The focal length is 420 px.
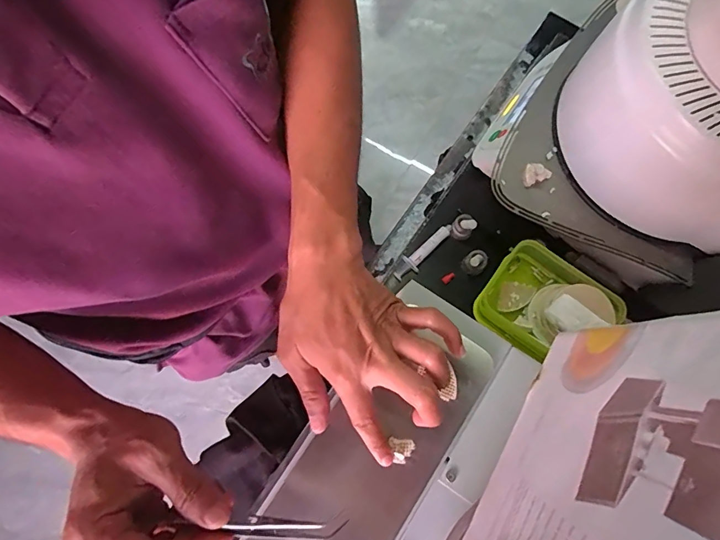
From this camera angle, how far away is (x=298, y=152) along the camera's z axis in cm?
31.7

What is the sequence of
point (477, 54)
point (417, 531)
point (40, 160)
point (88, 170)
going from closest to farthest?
point (40, 160)
point (88, 170)
point (417, 531)
point (477, 54)

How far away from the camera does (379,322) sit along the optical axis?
314mm

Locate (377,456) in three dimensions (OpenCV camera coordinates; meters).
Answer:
(0.015, 0.148, 0.335)

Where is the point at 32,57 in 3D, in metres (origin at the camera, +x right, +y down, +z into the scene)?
(-0.138, -0.090, 0.189)

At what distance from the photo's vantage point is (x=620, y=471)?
0.426 feet

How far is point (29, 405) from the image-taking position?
31.4cm

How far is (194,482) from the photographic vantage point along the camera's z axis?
28.2cm

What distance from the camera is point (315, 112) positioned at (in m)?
0.320

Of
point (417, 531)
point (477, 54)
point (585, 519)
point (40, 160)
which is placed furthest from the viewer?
point (477, 54)

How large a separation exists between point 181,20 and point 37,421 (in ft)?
0.925

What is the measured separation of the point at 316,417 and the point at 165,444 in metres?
0.102

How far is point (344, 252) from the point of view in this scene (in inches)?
12.42

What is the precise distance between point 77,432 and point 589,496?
0.322m

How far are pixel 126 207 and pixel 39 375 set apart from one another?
0.529ft

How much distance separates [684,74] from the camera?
33.9 centimetres

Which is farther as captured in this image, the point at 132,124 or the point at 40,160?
the point at 132,124

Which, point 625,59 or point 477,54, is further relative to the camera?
point 477,54

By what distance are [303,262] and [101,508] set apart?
7.52 inches

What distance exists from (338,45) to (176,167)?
0.155 meters

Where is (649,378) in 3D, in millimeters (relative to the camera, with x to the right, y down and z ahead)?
(100, 38, 140)

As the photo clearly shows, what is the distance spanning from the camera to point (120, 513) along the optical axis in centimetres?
27.4

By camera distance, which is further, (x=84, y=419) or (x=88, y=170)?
(x=84, y=419)
